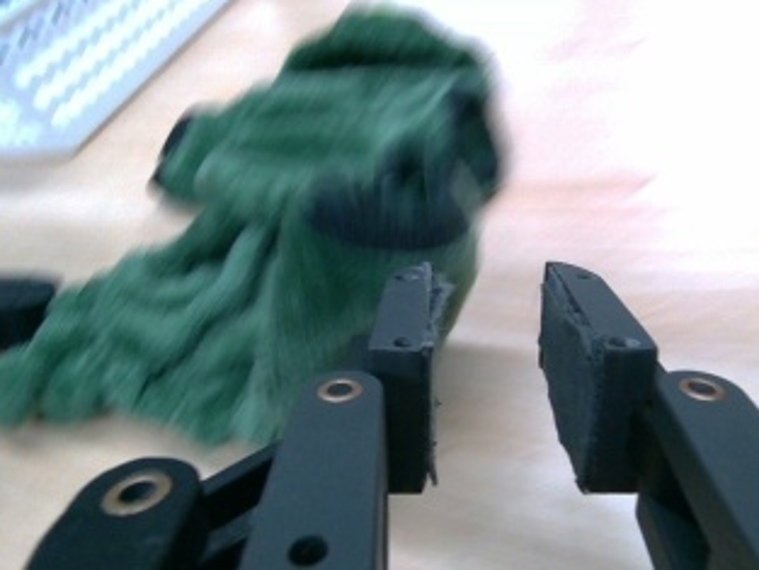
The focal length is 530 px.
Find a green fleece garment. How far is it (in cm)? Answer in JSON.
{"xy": [333, 137], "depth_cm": 22.5}
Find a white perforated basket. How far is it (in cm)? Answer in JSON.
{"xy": [47, 52], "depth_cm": 33.5}
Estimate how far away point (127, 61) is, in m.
0.386
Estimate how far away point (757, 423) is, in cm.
6.3
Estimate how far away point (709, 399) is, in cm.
6.9
